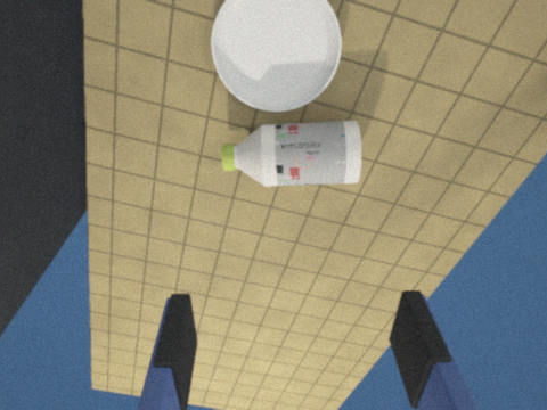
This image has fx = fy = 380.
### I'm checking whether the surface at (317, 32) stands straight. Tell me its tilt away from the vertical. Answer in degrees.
90°

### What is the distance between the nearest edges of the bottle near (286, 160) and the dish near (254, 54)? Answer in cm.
1.4 cm

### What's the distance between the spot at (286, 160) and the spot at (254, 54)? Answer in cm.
11.3 cm

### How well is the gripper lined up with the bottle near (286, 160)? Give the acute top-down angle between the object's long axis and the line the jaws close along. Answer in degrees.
4°

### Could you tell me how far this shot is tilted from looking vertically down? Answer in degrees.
37°

